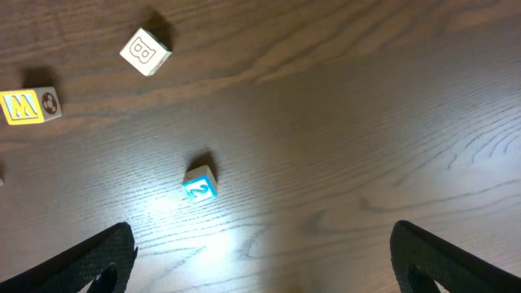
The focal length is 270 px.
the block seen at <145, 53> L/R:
left
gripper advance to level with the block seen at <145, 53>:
17.5 cm
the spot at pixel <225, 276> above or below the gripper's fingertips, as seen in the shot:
below
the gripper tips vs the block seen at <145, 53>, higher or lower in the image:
lower
